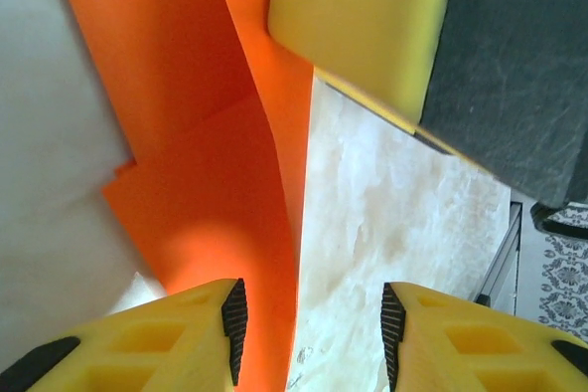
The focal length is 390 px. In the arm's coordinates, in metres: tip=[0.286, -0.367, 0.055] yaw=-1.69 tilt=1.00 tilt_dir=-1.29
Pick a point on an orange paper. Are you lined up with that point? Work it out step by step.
Orange paper: pixel (200, 207)
Where the gripper would land, going straight down: (243, 275)
Gap right in the image ≈ -0.007 m
Gap up in the image ≈ 0.019 m
Image right, in the arm's axes = (cos(yaw), sin(yaw)) = (cos(-1.69), sin(-1.69)) = (-0.119, -0.993)
Image up, in the arm's axes = (-sin(yaw), cos(yaw)) = (0.993, -0.119)
Move = gap right × image right + gap up × image up = -0.007 × (-0.119, -0.993) + 0.019 × (0.993, -0.119) = (0.020, 0.005) m
New position = tip + move = (0.286, -0.367) + (0.020, 0.005) = (0.306, -0.362) m
Distance to move = √(0.020² + 0.005²) = 0.021 m
Lined up (within 0.02 m)? 0.021 ≥ 0.02, so no
